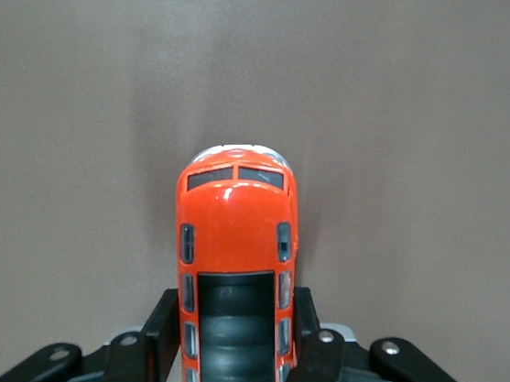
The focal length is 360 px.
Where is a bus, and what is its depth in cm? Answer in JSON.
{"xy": [235, 191], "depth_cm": 12.5}
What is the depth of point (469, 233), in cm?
17.4
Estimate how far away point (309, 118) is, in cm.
16.5
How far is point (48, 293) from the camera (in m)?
0.17
